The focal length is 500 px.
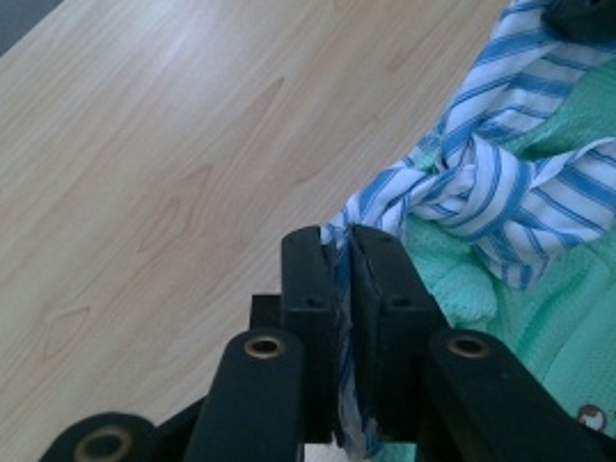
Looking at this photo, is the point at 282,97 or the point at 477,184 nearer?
the point at 477,184

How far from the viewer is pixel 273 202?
0.26 meters

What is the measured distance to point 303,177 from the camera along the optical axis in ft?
0.86

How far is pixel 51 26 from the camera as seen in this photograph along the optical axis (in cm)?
33.4

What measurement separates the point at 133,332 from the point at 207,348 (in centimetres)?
3.8

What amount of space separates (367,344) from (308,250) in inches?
0.89

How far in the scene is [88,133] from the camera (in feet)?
0.95

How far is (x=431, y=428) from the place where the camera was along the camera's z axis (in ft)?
0.23

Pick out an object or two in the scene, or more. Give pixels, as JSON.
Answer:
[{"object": "tie", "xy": [472, 181]}]

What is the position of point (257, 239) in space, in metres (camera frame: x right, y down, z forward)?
(-0.026, 0.004, 0.250)

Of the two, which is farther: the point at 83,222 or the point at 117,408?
the point at 83,222

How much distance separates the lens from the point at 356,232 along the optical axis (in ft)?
0.31

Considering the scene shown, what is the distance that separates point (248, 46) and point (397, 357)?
0.27m

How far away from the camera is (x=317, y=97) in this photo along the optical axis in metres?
0.29

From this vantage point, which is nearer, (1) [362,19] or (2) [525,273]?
(2) [525,273]

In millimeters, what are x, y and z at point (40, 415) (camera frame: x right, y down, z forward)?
(-123, 85, 219)

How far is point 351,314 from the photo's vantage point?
0.309 ft

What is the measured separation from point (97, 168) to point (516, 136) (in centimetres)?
23.4
